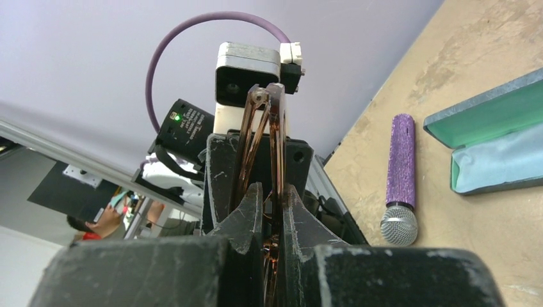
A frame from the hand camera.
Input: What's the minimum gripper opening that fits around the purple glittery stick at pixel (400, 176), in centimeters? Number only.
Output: 3.9
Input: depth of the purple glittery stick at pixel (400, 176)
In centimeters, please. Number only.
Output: 43.2
